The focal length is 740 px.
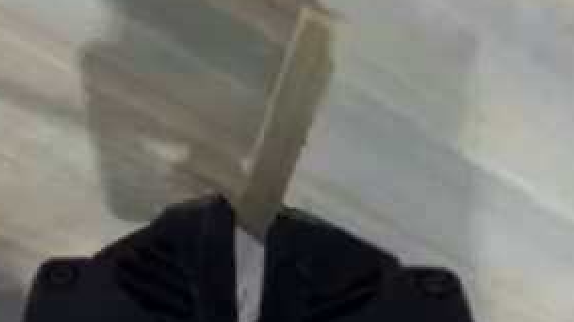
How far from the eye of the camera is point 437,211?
0.816 feet

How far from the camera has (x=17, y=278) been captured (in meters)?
0.255

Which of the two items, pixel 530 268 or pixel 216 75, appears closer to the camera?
pixel 216 75

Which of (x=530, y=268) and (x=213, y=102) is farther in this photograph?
(x=530, y=268)

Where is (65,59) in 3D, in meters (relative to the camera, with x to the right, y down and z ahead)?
(-0.059, -0.027, 0.196)

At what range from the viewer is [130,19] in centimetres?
19.0

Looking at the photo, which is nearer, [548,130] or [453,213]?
[548,130]

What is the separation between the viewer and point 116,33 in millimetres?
192

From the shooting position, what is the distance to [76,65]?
198mm

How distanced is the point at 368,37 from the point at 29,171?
109 millimetres

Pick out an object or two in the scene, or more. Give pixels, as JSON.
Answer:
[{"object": "utensil", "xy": [287, 116]}]

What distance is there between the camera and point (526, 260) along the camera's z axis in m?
0.270

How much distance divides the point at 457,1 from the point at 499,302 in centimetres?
13.6

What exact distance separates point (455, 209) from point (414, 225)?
0.014 meters

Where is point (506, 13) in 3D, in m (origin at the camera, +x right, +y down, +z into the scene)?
(0.057, -0.039, 0.199)

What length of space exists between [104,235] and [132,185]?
2.6 centimetres

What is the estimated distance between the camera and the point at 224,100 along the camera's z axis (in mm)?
210

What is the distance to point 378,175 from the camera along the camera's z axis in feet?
0.773
